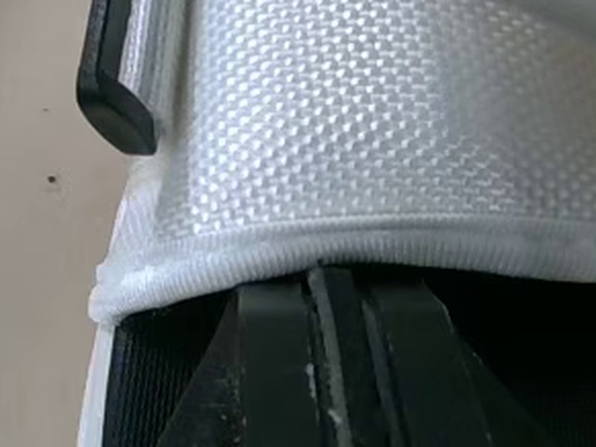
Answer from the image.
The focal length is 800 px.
What's the distance to the point at [293, 195] from the camera position?
3 inches or so.

Along the viewing direction, how far away is the point at [379, 181]?
Somewhere near 3 inches.

From this vantage point, how far off is the point at [267, 97]?
Maybe 3 inches.

The point at [410, 421] further away than the point at [414, 169]?
Nope

